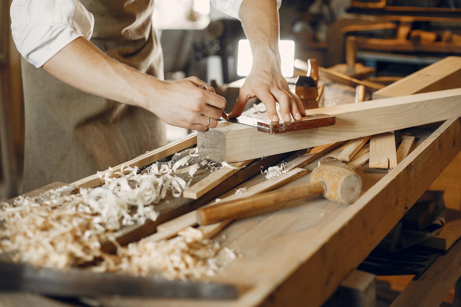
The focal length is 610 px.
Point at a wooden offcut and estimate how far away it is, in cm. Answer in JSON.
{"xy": [383, 151], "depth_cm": 130.7}
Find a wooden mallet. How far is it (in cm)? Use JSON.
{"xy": [273, 199], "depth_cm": 104.5}
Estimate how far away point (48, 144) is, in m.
1.645
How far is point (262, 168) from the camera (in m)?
1.280
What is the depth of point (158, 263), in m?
0.915
